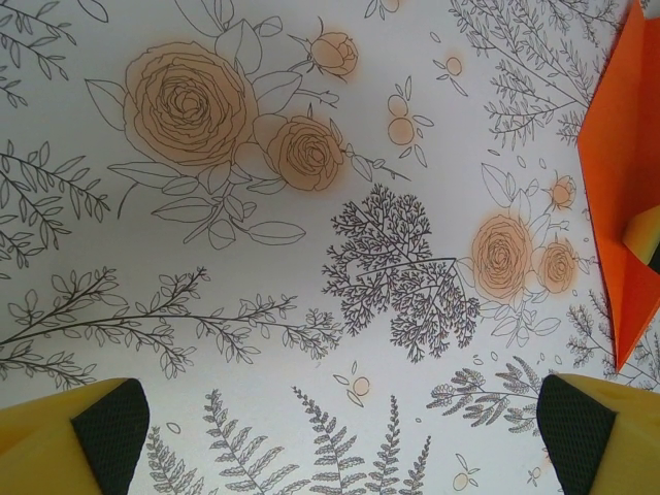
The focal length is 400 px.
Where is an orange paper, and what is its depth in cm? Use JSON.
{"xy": [620, 136], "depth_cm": 22.8}
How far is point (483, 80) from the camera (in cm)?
18.2
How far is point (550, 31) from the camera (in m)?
0.202
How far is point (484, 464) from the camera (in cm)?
18.6
